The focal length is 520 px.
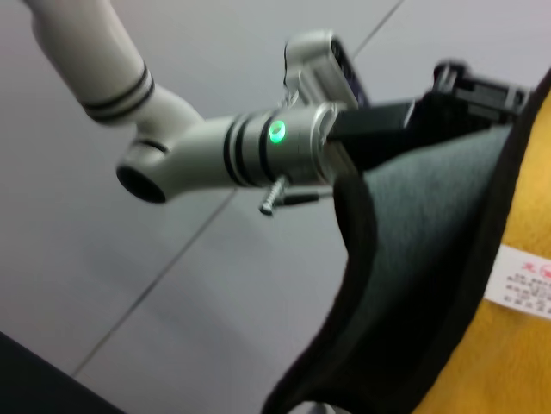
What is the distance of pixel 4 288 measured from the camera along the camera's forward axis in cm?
58.9

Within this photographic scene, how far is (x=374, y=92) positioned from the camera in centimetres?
69.3

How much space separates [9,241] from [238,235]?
26.1 centimetres

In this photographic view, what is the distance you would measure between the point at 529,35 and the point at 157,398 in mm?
696

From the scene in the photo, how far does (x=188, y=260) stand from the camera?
64.4 cm

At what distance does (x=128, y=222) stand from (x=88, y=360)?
169mm

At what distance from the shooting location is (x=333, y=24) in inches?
26.30

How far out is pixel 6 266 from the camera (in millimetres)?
588

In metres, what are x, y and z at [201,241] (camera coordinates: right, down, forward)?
(-0.100, 0.042, 0.647)

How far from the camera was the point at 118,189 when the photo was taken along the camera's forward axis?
612 millimetres

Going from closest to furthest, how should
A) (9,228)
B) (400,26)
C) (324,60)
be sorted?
(324,60) → (9,228) → (400,26)

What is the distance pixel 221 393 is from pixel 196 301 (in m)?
0.13

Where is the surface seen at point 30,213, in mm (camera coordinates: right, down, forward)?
(-282, 6, 590)

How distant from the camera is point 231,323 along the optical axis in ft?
2.19

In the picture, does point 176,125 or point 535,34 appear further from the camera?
point 535,34

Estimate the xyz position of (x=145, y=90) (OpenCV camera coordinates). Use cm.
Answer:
(-9.9, -8.5, 37.8)

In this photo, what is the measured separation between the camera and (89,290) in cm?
61.5

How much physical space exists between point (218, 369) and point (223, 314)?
7.1cm

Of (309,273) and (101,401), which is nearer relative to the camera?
(101,401)

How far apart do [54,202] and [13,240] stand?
0.198ft

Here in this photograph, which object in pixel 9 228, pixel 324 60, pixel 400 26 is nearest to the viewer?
pixel 324 60

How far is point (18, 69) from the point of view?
0.57m

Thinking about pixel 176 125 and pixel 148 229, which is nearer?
pixel 176 125
